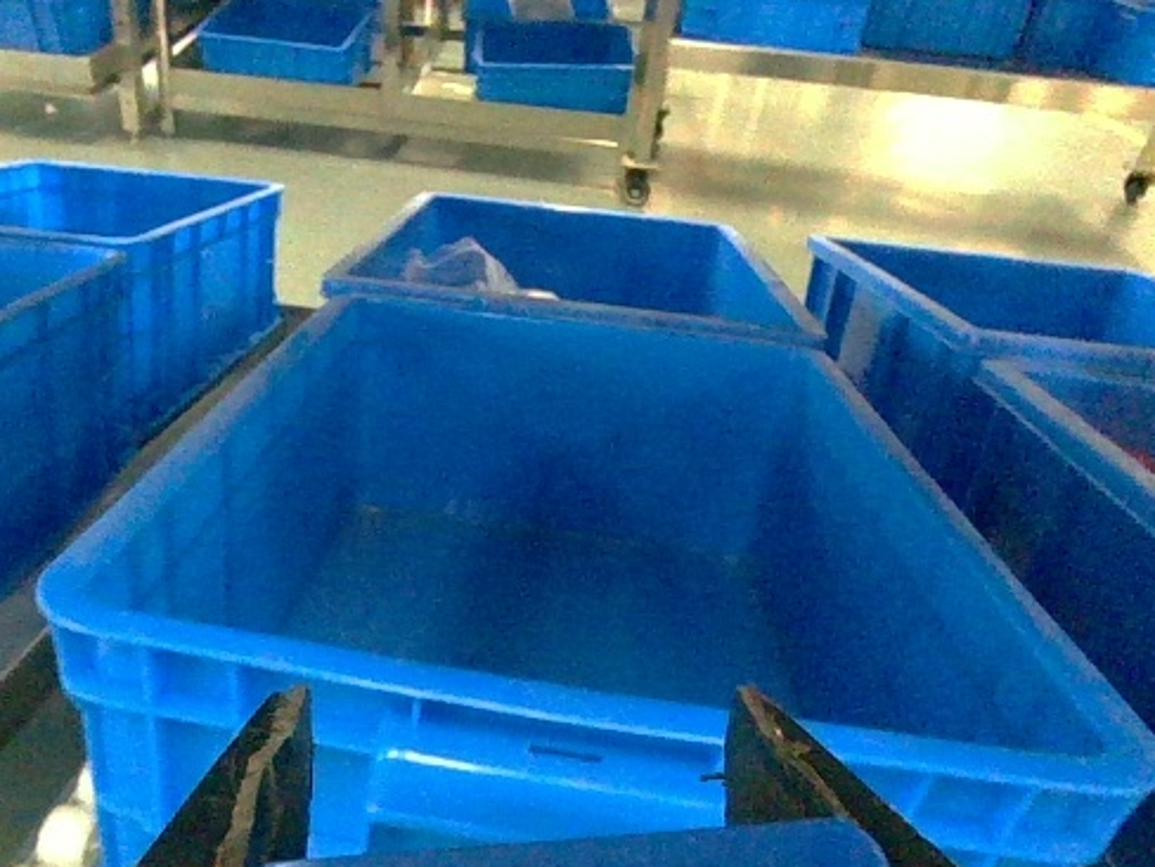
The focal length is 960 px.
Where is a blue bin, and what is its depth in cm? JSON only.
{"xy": [159, 574], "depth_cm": 35.2}
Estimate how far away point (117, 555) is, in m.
0.31
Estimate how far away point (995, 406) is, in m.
0.60
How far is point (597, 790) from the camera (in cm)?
25.2
